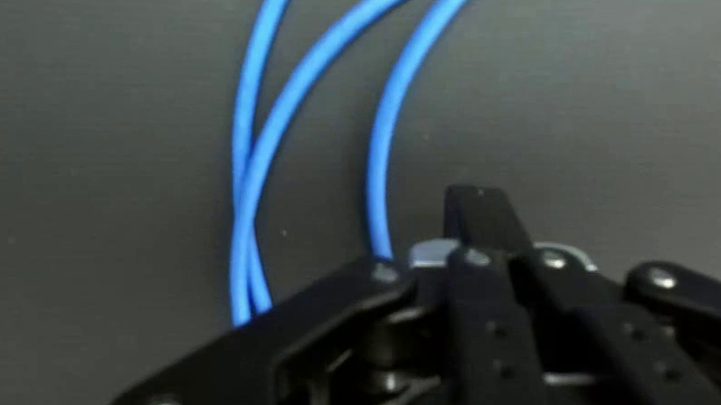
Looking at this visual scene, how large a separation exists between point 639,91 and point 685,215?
4.2cm

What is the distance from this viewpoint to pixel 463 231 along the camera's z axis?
0.473ft

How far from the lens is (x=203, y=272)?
22.0 centimetres

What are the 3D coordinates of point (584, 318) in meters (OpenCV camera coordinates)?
(0.034, 0.018, 0.103)

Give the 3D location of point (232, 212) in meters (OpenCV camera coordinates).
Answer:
(-0.041, 0.003, 0.212)

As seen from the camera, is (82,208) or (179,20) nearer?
(179,20)

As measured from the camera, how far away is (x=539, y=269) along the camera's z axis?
0.126m

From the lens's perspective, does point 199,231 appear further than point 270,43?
Yes

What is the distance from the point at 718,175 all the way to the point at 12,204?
0.221 metres

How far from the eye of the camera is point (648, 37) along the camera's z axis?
0.612 ft

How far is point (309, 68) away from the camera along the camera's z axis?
0.624ft

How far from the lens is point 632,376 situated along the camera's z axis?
90mm

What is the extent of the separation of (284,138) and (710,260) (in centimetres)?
13.8

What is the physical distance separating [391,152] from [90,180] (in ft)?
0.315

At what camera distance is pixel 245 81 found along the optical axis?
19.2cm

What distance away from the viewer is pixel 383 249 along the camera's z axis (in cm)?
20.8

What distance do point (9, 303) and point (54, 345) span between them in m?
0.021

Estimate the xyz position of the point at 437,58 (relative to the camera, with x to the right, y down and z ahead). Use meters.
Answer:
(0.022, -0.042, 0.192)

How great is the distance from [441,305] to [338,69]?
0.094 metres

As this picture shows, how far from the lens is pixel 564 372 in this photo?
0.359 ft

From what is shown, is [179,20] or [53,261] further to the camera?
[53,261]
